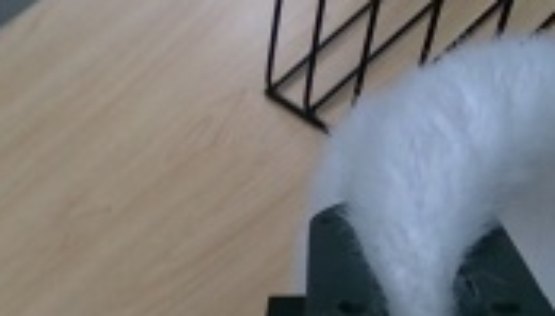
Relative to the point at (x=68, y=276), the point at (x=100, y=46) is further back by 10.9 centimeters.
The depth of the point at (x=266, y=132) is 37.5 centimeters.
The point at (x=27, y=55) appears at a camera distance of 46.4 centimeters.
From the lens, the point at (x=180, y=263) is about 33.5 centimeters away.
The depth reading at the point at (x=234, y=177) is 36.1 centimeters.
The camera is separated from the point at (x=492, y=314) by 7.5 centimeters.
